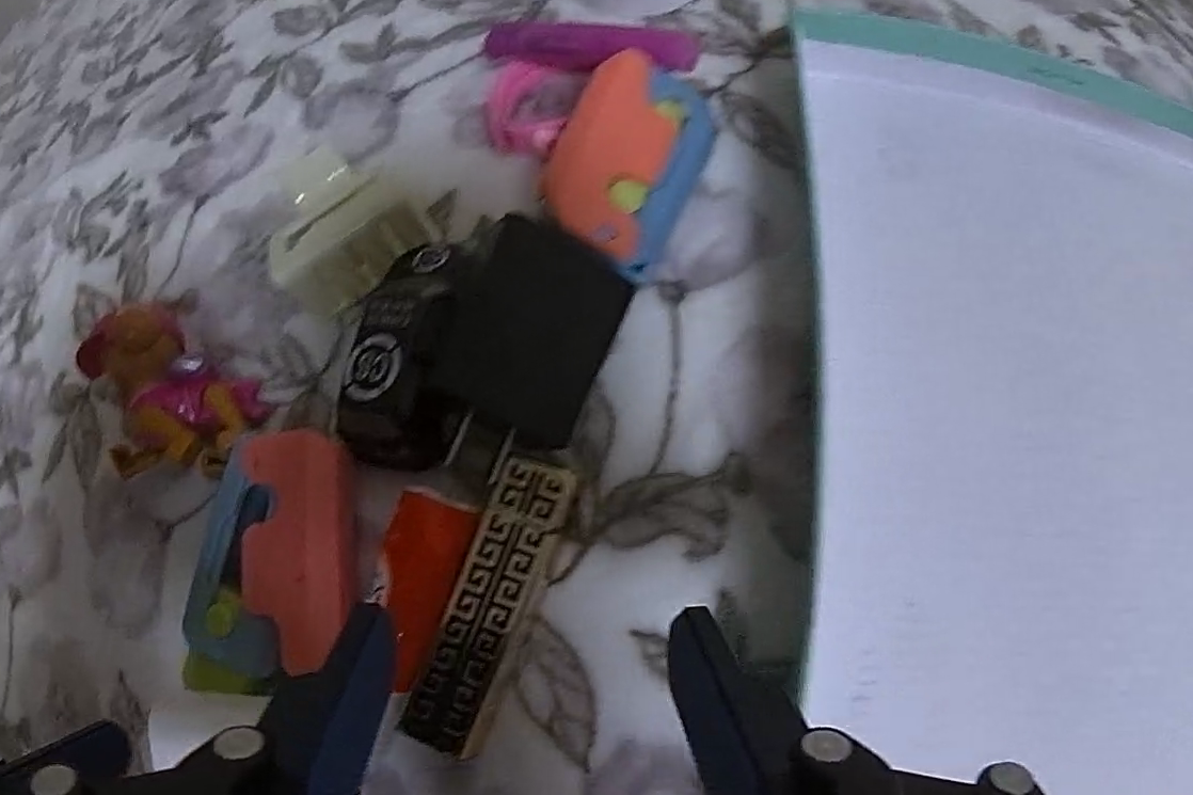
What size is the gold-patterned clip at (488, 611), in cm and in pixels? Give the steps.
True size ≈ 7.9 cm
Edge pixels: (437, 748), (545, 463)
Size in the image = √((545 - 437)² + (748 - 463)²) = 305 px
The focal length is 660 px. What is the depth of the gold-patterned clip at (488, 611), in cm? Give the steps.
Distance from the camera = focal length × true size / size in the image = 660 × 7.9 / 305 = 17.1 cm
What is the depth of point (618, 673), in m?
0.163
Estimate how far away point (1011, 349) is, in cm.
15.8
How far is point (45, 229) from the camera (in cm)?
29.1
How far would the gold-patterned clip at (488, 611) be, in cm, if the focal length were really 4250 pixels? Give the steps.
Distance from the camera = focal length × true size / size in the image = 4250 × 7.9 / 305 = 110.1 cm
